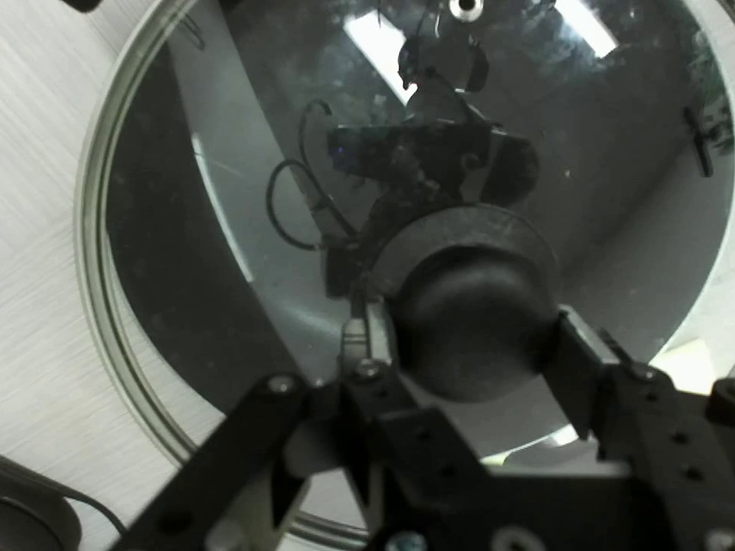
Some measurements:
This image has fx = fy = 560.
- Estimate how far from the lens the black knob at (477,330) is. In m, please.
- Approx. 0.154 meters
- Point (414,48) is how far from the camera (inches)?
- Approx. 7.4 inches
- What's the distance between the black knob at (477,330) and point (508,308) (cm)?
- Approx. 1.0 centimeters
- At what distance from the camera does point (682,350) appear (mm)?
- Approx. 378 millimeters
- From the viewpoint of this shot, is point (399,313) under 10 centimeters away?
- No
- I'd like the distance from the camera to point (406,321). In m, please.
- Approx. 0.157 meters
